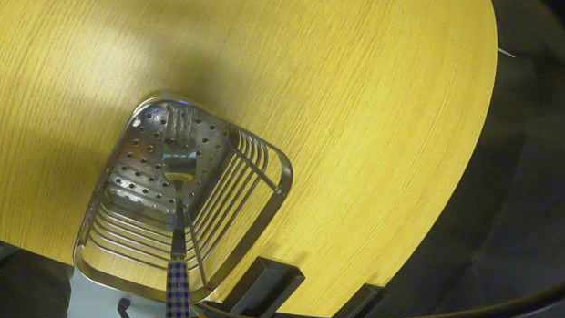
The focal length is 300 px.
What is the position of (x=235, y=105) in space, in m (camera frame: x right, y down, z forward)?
(-0.032, -0.046, 0.217)

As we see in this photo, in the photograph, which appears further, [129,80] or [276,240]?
[276,240]

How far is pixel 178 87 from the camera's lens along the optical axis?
197 millimetres

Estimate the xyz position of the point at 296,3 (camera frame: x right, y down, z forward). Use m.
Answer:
(0.024, -0.143, 0.211)

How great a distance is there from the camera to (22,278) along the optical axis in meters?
0.33

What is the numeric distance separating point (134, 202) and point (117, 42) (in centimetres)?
14.1

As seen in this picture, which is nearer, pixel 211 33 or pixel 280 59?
pixel 211 33

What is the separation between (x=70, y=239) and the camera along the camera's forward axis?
0.20 m

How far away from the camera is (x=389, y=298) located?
1.247 ft

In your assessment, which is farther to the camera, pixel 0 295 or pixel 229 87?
pixel 0 295

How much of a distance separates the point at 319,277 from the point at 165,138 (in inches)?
9.52

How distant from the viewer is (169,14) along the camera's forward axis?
0.585ft

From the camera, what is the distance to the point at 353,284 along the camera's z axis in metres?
0.34

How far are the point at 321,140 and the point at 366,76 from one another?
0.08m

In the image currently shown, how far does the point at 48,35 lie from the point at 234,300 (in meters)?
0.32

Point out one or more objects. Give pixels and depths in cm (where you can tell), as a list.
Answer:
- wire holder (264, 182)
- fork (178, 296): 12.3 cm

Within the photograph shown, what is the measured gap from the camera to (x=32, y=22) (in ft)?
0.45

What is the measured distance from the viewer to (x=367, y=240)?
12.62 inches
